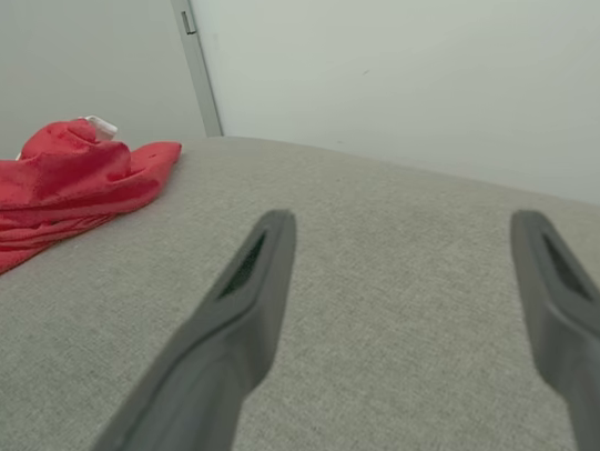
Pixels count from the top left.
- the garment at <31, 201> or the point at <329, 274> in front: the point at <329, 274>
- the point at <407, 194> depth value: 45.4cm
- the garment at <31, 201> ↔ the point at <293, 409> distance: 28.4cm
- farther of the point at <293, 409> and the point at <54, 14>: the point at <54, 14>
- deeper of the point at <103, 243> and the point at <571, 349>: the point at <103, 243>
